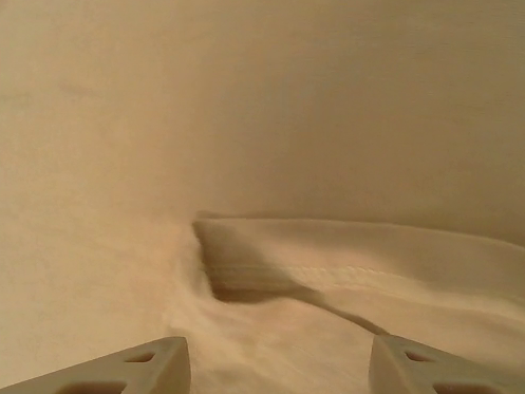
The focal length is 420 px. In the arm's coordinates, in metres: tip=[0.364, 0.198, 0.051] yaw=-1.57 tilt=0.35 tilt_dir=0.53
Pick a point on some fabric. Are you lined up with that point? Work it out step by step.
Fabric: pixel (130, 97)
Going straight down, the gripper lands at: (301, 298)
Gap right in the picture ~ -0.054 m
Gap up in the picture ~ 0.061 m
Picture right, in the arm's axes = (cos(yaw), sin(yaw)) = (cos(-1.57), sin(-1.57)) = (0.001, -1.000)
Picture up, in the arm's axes = (-sin(yaw), cos(yaw)) = (1.000, 0.001)
Move = gap right * picture right + gap up * picture up = -0.054 * (0.001, -1.000) + 0.061 * (1.000, 0.001) = (0.061, 0.054) m
New position = tip + move = (0.364, 0.198) + (0.061, 0.054) = (0.425, 0.252) m
Distance to move = sqrt(0.061**2 + 0.054**2) = 0.081 m
Lined up (within 0.02 m)? 0.081 >= 0.02, so no
